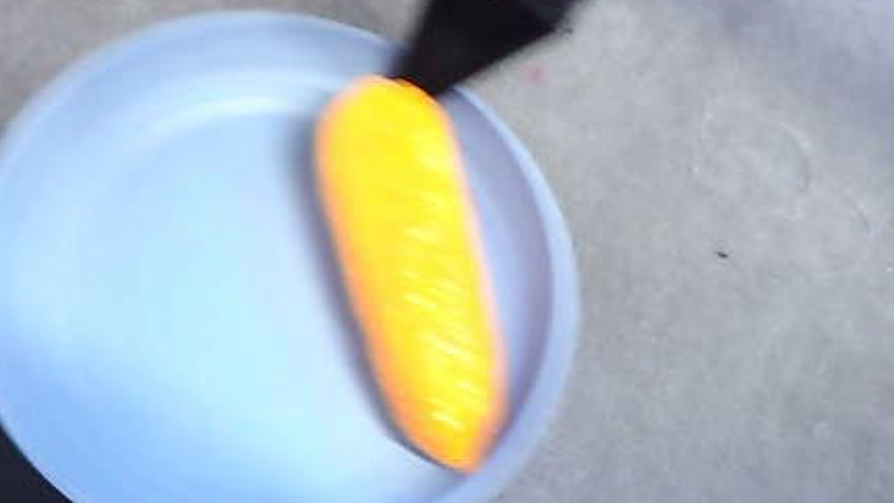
<question>Where the light-blue plate at (162, 346) is the reference, is the yellow-orange corn right or left of it in the photo?</question>
<answer>right</answer>
<question>Down or up: in the picture, where is the yellow-orange corn compared with the light-blue plate at (162, 346)?</question>
<answer>up</answer>
<question>Please say whether the yellow-orange corn is too wide for gripper fingers that open to 2.8 cm.</question>
<answer>yes</answer>
